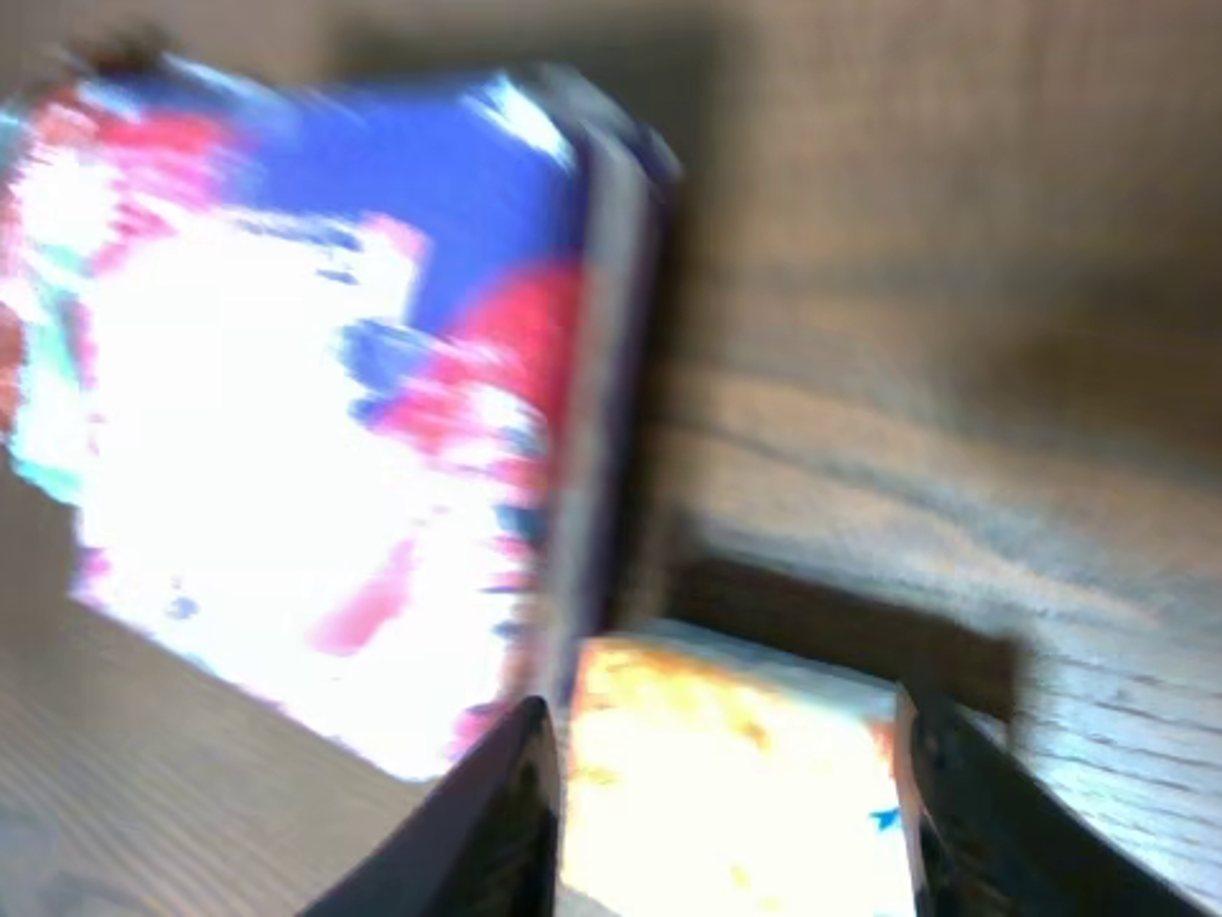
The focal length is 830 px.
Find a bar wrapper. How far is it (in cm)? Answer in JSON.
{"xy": [311, 278], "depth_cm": 13.9}
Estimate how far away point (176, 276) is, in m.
0.155
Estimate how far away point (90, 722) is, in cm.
31.1
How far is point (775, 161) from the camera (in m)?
0.159
